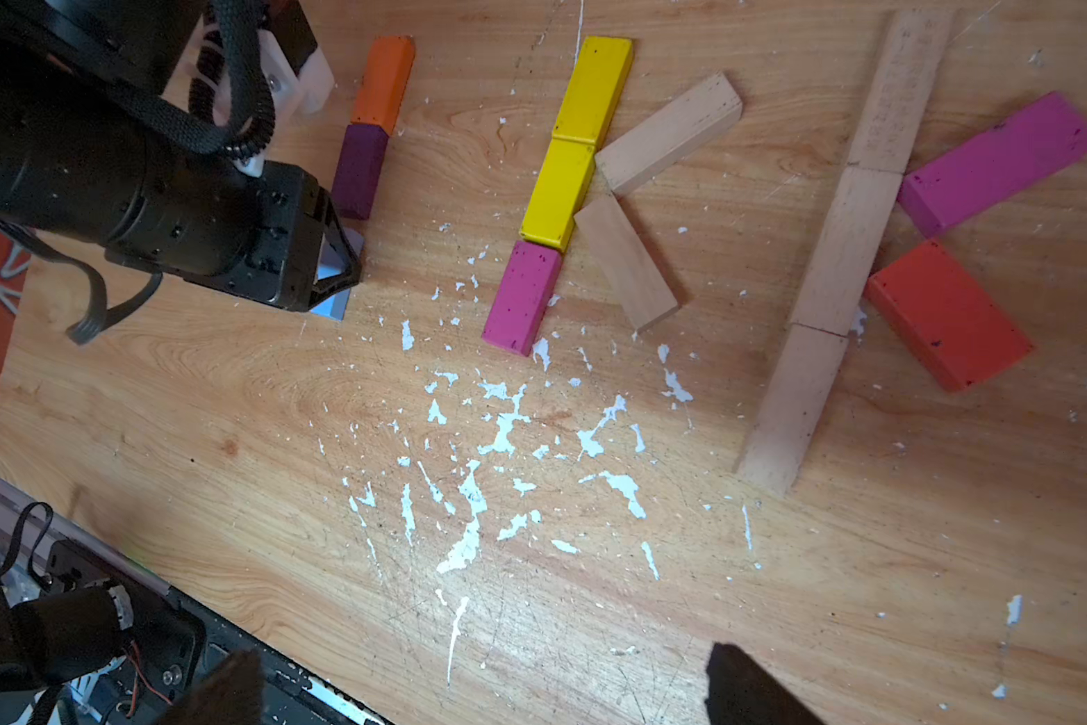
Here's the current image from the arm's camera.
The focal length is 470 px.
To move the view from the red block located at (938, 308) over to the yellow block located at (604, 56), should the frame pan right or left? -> left
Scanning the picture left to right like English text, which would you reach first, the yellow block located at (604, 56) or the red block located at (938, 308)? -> the yellow block
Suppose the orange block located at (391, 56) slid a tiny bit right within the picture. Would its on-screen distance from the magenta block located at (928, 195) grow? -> no
